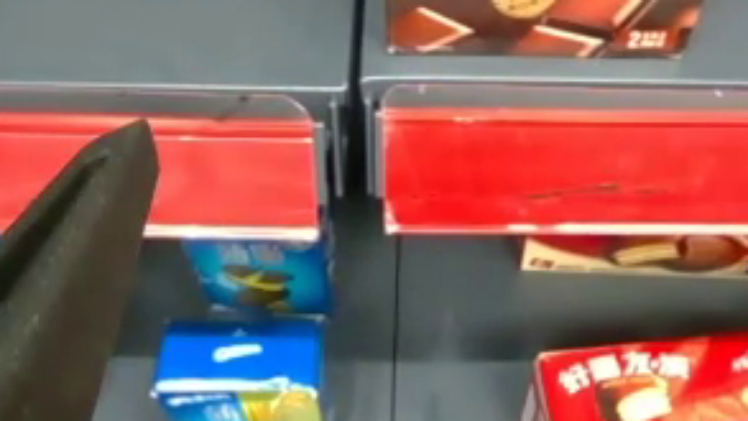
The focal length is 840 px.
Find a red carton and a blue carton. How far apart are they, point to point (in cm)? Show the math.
Red carton: pixel (662, 412), depth: about 49.3 cm
Blue carton: pixel (241, 368), depth: about 49.0 cm
Difference in the image plane: about 25.0 cm
Depth difference = 49.3 - 49.0 = 0.3 cm
Total distance = sqrt(difference in the image plane^2 + depth difference^2) = sqrt(25.0^2 + 0.3^2) = 25.0 cm
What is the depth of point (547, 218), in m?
0.26
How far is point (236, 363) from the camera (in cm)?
49.2
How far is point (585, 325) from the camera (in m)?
0.63
